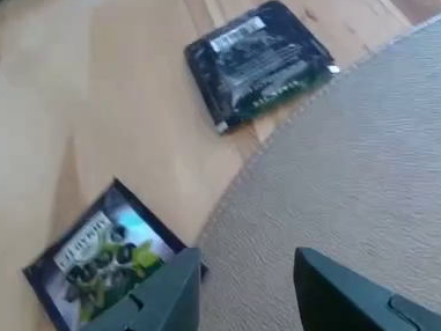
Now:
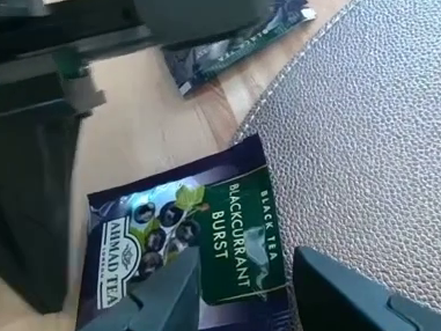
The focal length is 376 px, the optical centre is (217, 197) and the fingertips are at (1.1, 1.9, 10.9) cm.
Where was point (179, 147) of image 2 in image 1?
[217, 180]
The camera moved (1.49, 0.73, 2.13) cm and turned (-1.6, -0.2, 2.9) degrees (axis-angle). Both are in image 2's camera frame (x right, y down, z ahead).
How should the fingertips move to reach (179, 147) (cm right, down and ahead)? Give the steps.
In image 1: (217, 180)
Lens distortion: small
Corrected for the turn = (217, 180) rotated by (1.6, 0.2, -2.9) degrees = (217, 169)
Shift in x = 217 - 179 = 38 px
Pixels from centre = 217 - 217 = 0 px
Depth = (focal length * move right - pixels from centre * move ahead) / shift = (376 * 1.49 - 0 * 2.13) / 38 = (560.24 - 0) / 38 = 560.24 / 38 = 14.7 cm
Right of the camera = (x - centre x) * depth / focal length = (179 - 217) * 14.7 / 376 = -1.5 cm
Down from the camera = (y - centre y) * depth / focal length = (147 - 197) * 14.7 / 376 = -2.0 cm
From the fingertips = (right, down, depth) - fingertips = (-1.5, -2.0, 14.7) - (1.1, 1.9, 10.9) = (-2.6, -3.9, 3.8) cm
Between the fingers? no
